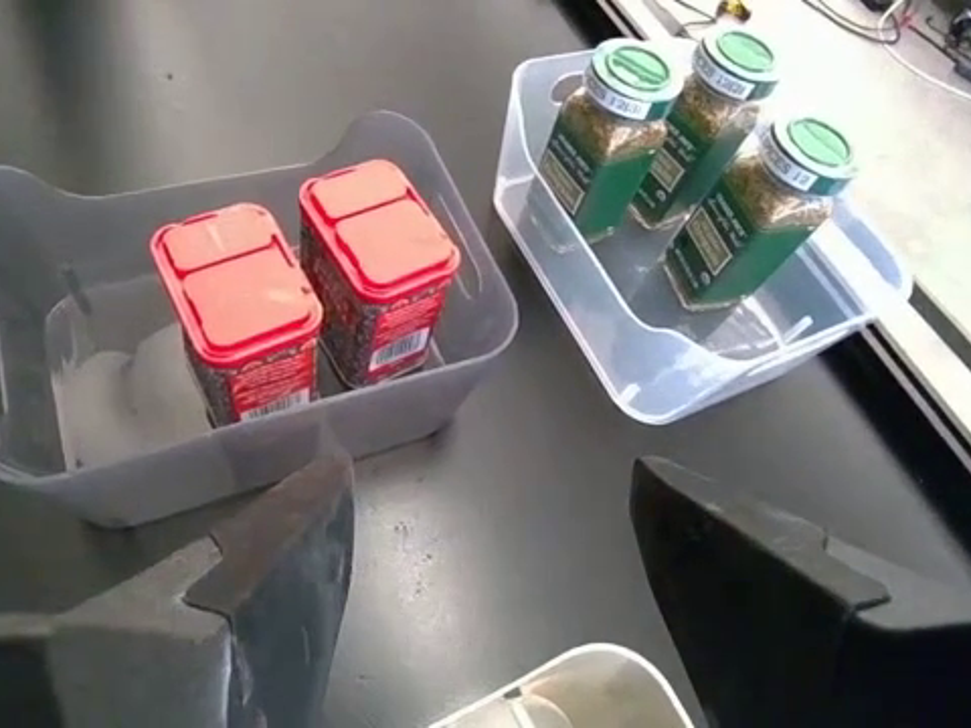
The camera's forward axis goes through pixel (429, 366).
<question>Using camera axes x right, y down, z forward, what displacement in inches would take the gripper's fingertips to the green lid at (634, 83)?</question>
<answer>[3.2, -6.0, 7.7]</answer>
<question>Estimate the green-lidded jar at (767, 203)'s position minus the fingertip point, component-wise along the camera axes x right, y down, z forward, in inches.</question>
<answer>[6.0, -3.9, 8.3]</answer>
